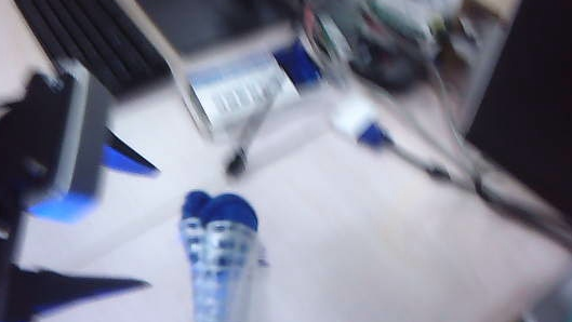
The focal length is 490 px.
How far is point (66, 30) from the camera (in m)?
0.77
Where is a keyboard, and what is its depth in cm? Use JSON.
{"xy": [76, 19], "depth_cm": 78.5}
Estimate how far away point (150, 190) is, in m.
0.61
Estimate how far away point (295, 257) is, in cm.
54.7
